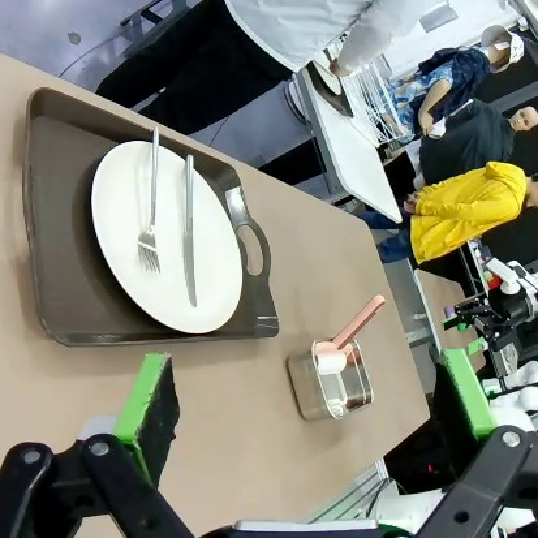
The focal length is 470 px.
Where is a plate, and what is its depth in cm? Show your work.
Pixel: (123, 176)
Opposite edges: (120, 145), (212, 330)
Apparent size = √((212 − 120)² + (330 − 145)²) = 207 px
Physical size ≈ 25.1 cm
Distance = focal length × physical size / apparent size = 470 × 25.1 / 207 = 57.0 cm
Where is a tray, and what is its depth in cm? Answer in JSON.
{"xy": [85, 310], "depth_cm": 43.4}
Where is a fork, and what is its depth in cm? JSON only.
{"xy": [149, 258], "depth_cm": 52.6}
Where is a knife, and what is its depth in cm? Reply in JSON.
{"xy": [189, 159], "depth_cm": 64.2}
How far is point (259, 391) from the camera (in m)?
0.622
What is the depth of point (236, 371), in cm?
59.8
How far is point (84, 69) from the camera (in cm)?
177.8
